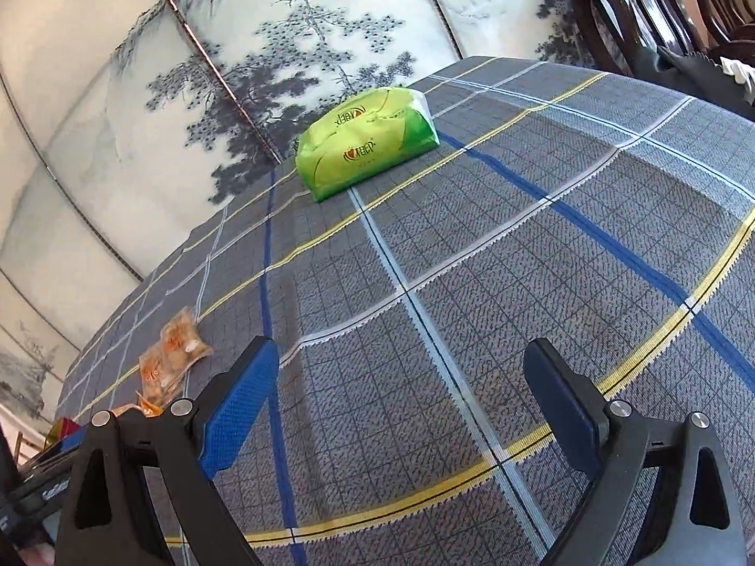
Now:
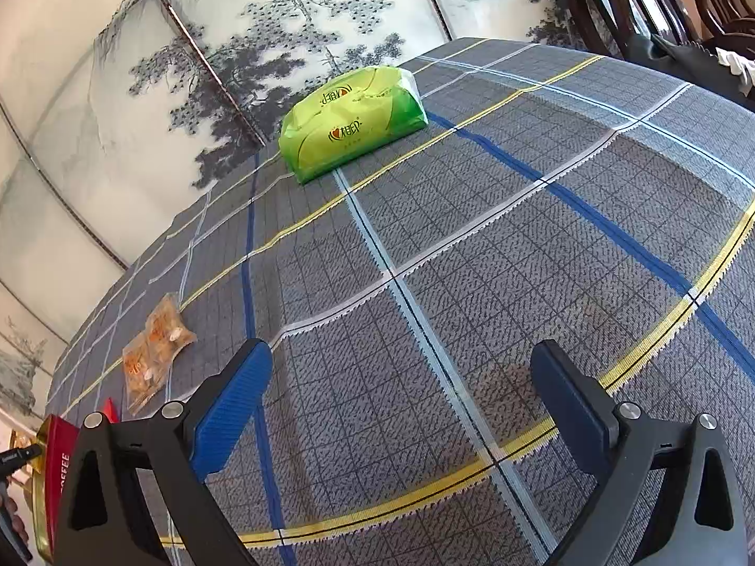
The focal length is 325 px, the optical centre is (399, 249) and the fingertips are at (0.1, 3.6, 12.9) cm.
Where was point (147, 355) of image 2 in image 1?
[164, 363]
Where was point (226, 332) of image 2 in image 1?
[244, 342]
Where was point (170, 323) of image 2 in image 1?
[186, 334]
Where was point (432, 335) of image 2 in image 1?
[441, 346]
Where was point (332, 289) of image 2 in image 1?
[347, 302]
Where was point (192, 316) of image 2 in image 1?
[209, 327]
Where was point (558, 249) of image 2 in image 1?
[561, 264]
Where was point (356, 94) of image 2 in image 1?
[370, 115]
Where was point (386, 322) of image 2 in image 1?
[399, 334]
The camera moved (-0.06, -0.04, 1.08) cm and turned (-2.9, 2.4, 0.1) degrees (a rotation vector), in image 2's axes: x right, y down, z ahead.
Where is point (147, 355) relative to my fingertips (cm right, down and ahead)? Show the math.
Match in image 1: (164, 363)
Lens distortion: too large to triangulate
Estimated depth ~ 20.4 cm
Right of the camera ~ -21.7 cm
Down from the camera ~ 9.1 cm
From the fingertips = (right, down, depth) - fingertips = (-21.7, 9.1, 20.4) - (0.1, 3.6, 12.9) = (-21.8, 5.5, 7.5) cm
Between the fingers? no
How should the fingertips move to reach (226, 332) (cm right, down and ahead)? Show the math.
Match in image 1: (244, 342)
Lens distortion: too large to triangulate
Estimated depth ~ 20.7 cm
Right of the camera ~ -12.6 cm
Down from the camera ~ 6.0 cm
From the fingertips = (right, down, depth) - fingertips = (-12.6, 6.0, 20.7) - (0.1, 3.6, 12.9) = (-12.7, 2.4, 7.8) cm
Between the fingers? no
